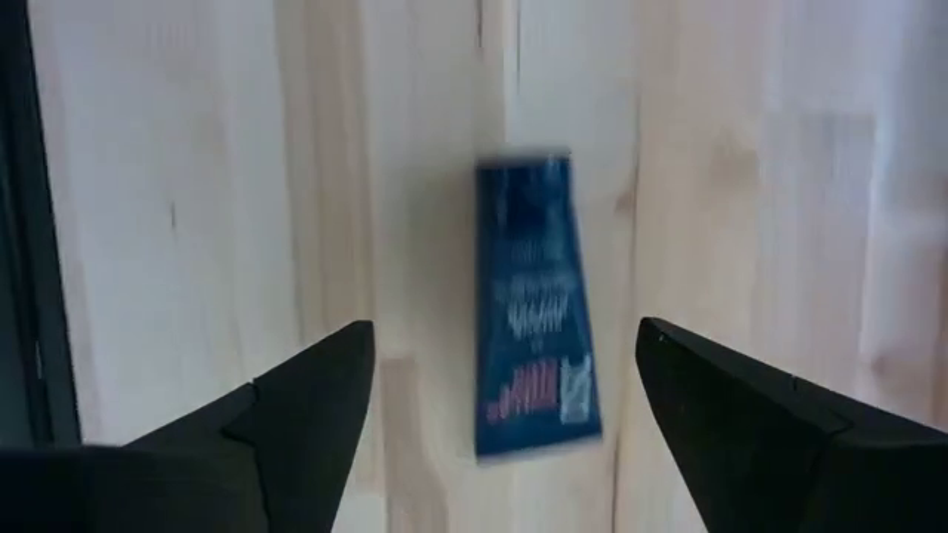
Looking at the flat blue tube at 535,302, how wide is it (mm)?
around 33 millimeters
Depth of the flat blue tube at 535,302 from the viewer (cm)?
around 14.1 centimeters
